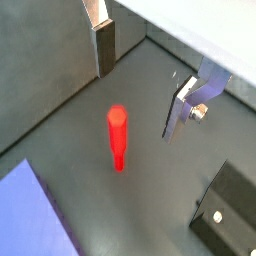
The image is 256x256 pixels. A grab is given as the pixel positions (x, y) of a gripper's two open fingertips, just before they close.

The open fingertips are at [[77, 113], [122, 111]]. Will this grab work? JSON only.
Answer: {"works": false, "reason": "misses"}

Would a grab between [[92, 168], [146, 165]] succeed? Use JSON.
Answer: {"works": false, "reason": "misses"}

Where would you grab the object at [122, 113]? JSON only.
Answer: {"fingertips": [[101, 136], [134, 134]]}

